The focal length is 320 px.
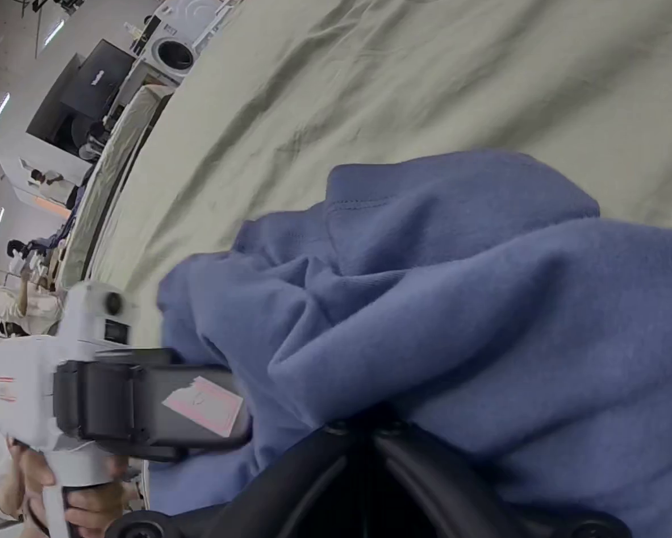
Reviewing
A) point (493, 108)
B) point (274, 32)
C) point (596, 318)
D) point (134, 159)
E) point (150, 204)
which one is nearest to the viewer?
point (596, 318)

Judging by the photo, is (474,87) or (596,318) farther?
(474,87)

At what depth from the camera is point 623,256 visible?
0.06 meters

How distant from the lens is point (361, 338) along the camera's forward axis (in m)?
0.08

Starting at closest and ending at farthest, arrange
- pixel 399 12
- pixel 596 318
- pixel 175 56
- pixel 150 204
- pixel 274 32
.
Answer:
1. pixel 596 318
2. pixel 399 12
3. pixel 274 32
4. pixel 150 204
5. pixel 175 56

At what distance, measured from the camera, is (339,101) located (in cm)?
18.3

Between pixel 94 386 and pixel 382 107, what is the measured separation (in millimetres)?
202

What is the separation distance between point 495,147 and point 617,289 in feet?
0.23

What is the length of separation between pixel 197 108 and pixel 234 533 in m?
0.55

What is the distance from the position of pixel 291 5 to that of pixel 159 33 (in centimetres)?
252.1

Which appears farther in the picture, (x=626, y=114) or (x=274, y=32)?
(x=274, y=32)

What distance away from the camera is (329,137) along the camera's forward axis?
0.577 feet

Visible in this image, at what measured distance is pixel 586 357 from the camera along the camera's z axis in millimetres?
60

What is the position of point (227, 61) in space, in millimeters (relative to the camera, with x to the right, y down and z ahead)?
(-197, -361, 474)

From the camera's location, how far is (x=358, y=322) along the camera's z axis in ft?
0.27

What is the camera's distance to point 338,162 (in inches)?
6.40

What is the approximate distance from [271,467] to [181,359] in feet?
0.32

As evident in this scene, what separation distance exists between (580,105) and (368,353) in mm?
118

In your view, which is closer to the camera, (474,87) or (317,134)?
(474,87)

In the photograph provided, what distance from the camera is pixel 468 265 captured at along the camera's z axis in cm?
7.5

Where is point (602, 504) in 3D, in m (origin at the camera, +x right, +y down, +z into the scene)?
(0.063, 0.058, 0.046)

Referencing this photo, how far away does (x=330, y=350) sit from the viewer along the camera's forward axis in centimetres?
8.4

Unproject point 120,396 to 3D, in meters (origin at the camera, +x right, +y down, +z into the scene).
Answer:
(-0.102, 0.058, 0.123)
